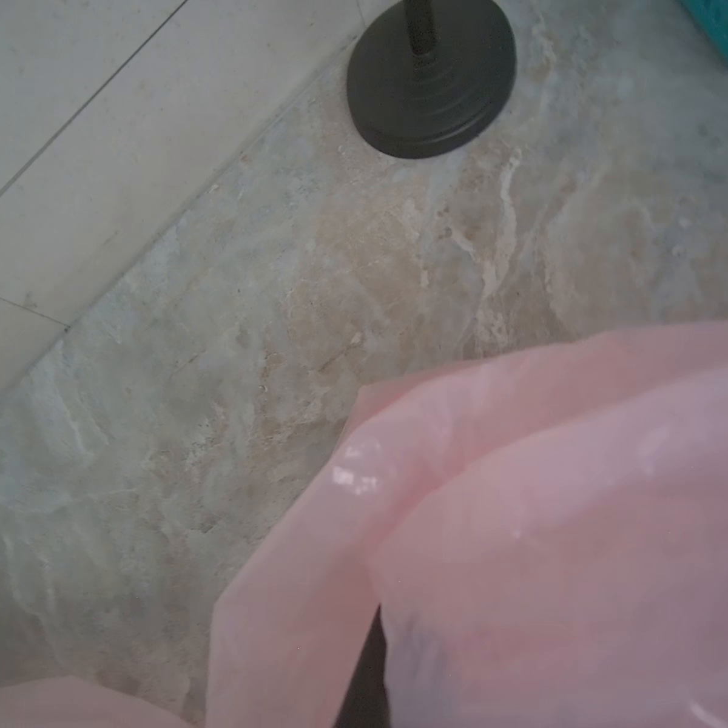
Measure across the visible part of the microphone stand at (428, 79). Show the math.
Actual size ≈ 11.0 cm
Edges: (346, 79), (514, 79)
Size in pixels = 514 - 346 = 168 px
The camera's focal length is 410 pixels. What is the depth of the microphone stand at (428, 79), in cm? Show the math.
Depth = focal length · actual size / size in pixels = 410 · 11.0 / 168 = 26.8 cm
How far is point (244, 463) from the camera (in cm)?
24.4
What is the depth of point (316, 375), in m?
0.245
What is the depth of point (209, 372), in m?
0.261
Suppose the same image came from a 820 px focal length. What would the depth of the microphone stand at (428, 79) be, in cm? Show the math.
Depth = focal length · actual size / size in pixels = 820 · 11.0 / 168 = 53.7 cm
